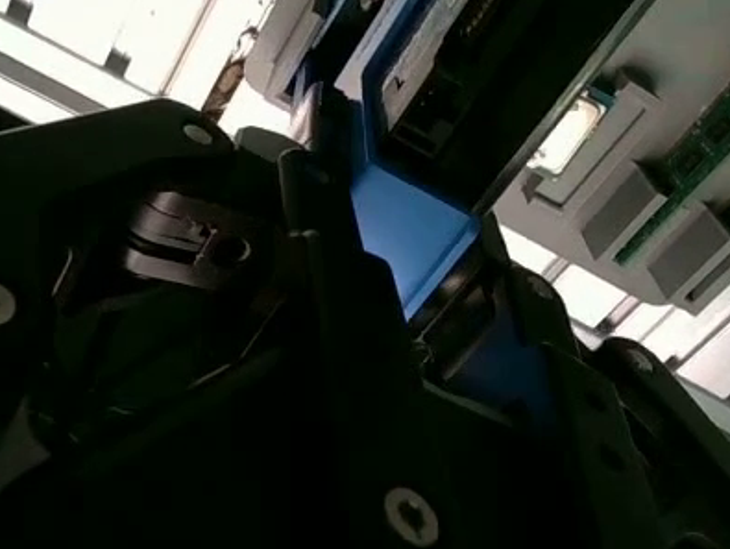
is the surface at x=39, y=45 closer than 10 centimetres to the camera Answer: No.
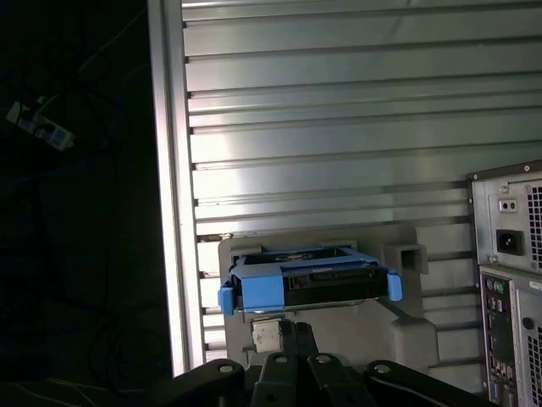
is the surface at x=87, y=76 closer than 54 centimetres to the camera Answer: No.
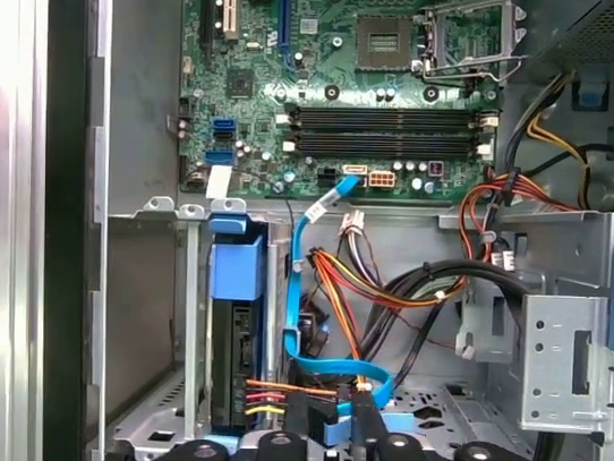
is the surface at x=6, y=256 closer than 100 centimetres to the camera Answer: Yes.
